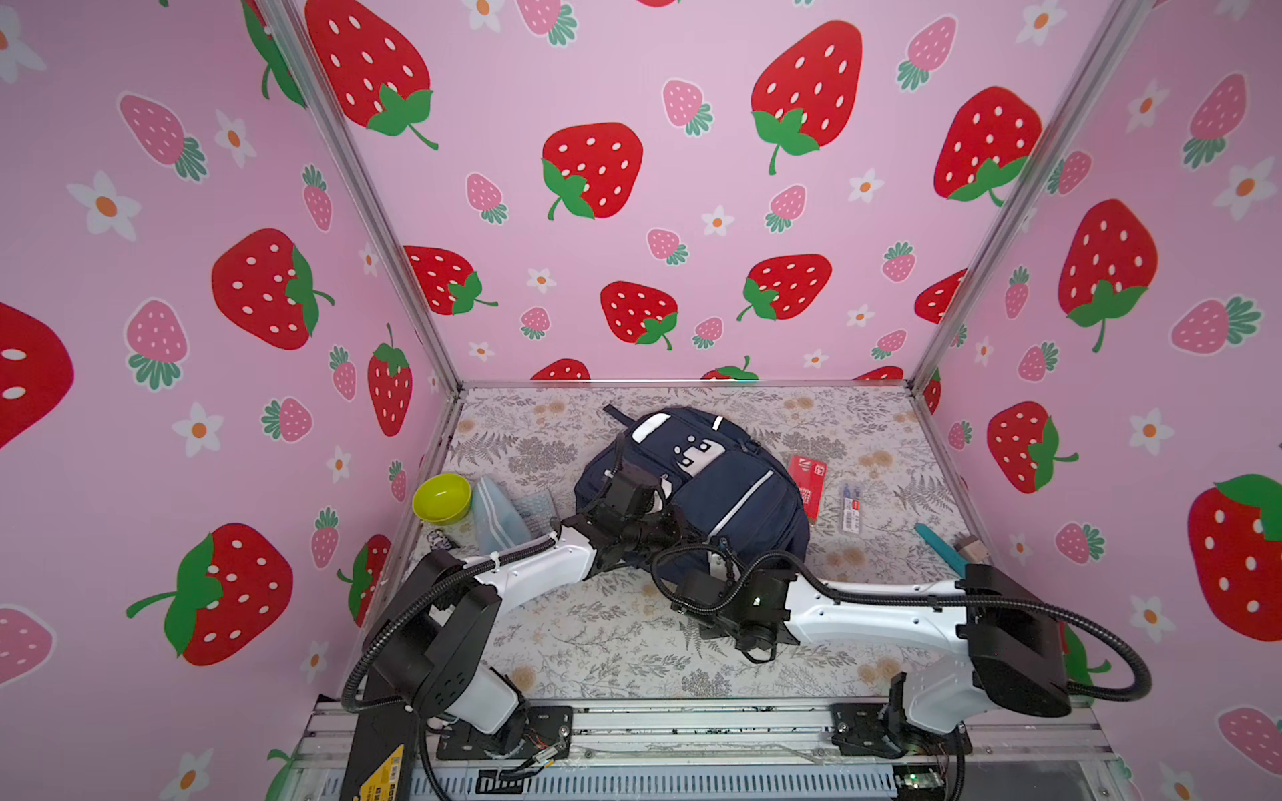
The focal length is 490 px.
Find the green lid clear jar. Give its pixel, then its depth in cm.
(454, 499), 97.8 cm
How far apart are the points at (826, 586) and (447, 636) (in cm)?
39.1
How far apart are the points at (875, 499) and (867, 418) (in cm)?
23.1
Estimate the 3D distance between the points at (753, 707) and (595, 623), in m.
0.30
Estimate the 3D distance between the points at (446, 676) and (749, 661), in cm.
41.9
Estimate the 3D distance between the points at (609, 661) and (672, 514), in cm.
28.1
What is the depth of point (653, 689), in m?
0.80
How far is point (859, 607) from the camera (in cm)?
50.6
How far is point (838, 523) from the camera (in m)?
0.99
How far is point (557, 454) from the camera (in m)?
1.11
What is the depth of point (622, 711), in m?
0.79
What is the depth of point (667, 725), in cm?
77.5
